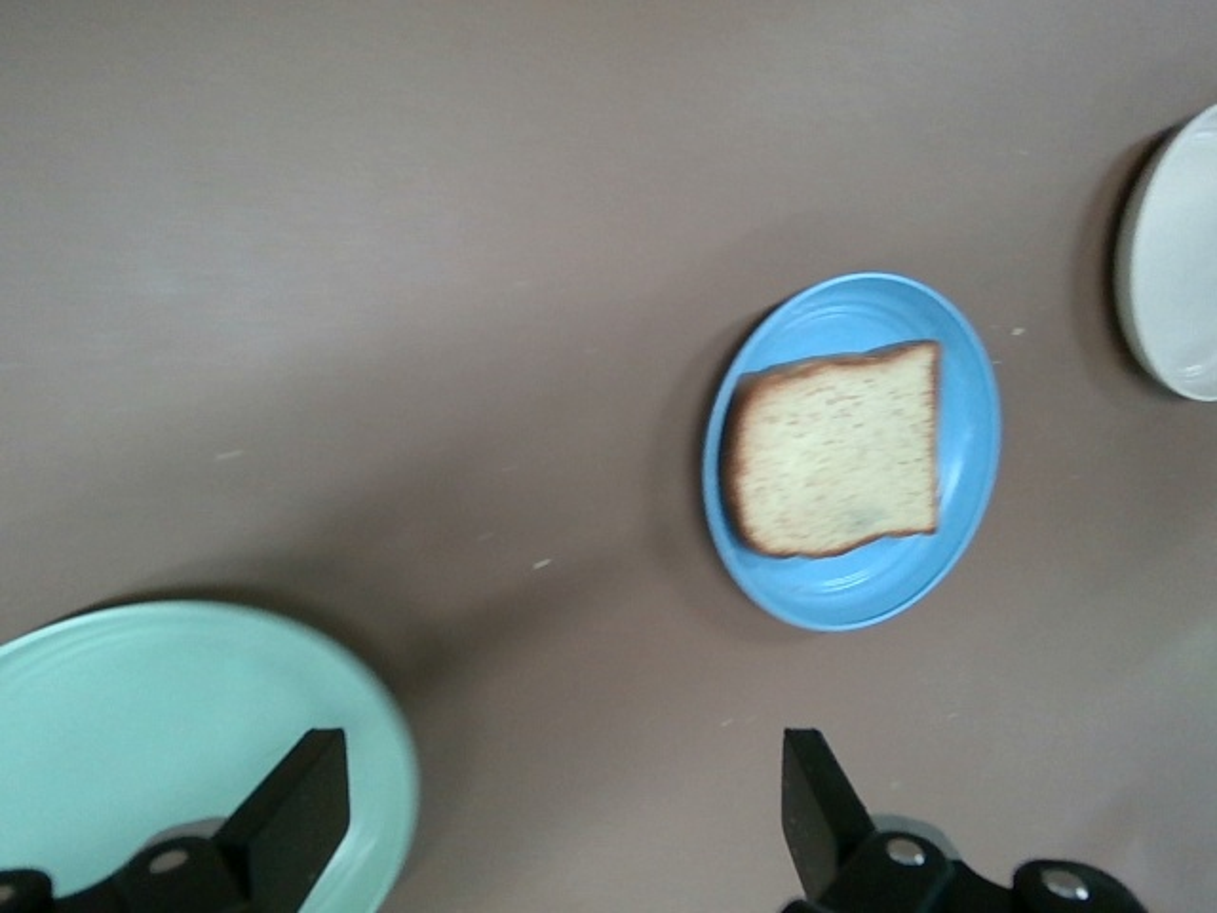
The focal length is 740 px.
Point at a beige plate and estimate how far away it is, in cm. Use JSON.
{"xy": [1176, 257], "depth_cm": 50.4}
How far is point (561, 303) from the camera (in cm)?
35.5
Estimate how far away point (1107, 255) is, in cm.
48.9
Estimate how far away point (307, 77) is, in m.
0.299
